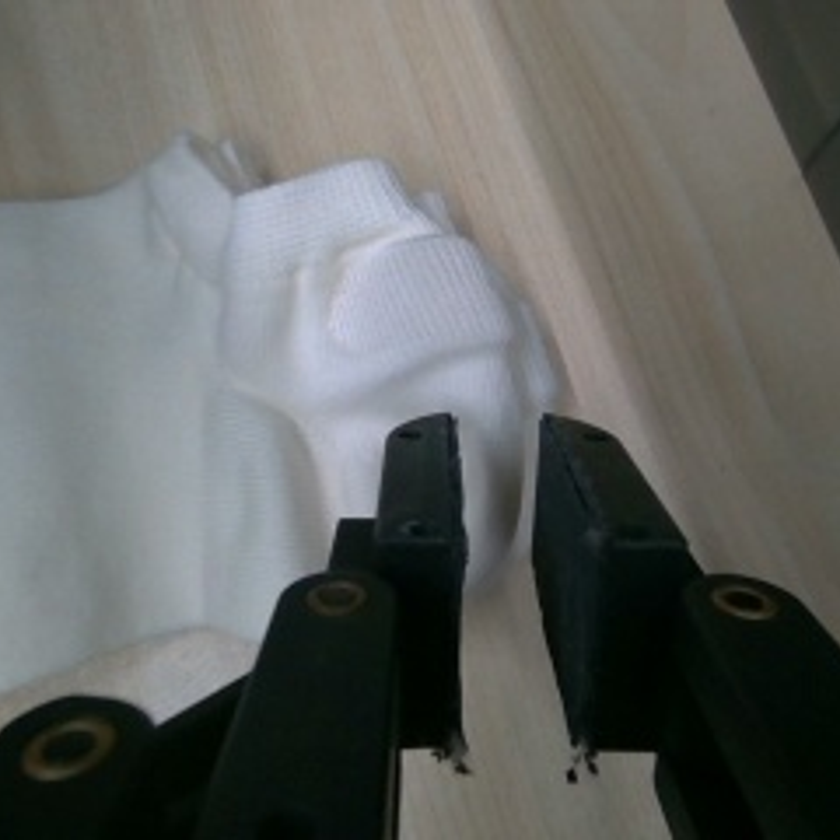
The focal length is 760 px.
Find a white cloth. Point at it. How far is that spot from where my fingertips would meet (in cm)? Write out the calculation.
Where the fingertips would meet: at (478, 464), depth ≈ 11.2 cm
White cloth: at (40, 411), depth ≈ 14.4 cm
Forward = object depth - fingertip depth = 14.4 - 11.2 = 3.2 cm
Right of the fingertips ≈ -8.1 cm
Down from the fingertips ≈ -0.8 cm
Straight-line distance = √(forward² + right² + down²) = √(3.2² + (-8.1)² + (-0.8)²) = 8.7 cm
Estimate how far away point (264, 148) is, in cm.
14.9
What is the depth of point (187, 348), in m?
0.14
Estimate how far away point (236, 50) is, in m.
0.15
